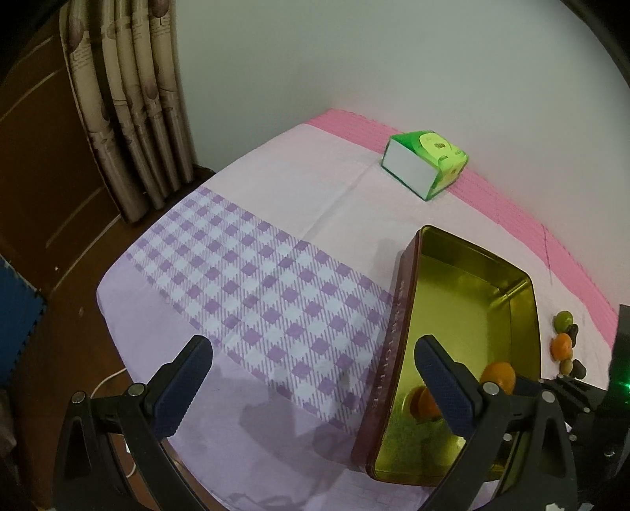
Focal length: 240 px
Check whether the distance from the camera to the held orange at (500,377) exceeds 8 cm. Yes
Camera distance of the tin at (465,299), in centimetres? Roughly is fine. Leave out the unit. 24
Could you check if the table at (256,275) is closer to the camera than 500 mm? Yes
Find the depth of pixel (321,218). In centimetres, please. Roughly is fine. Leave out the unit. 28
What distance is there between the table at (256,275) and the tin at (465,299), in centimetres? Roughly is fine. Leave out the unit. 23
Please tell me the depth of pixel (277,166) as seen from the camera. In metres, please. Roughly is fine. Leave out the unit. 0.33
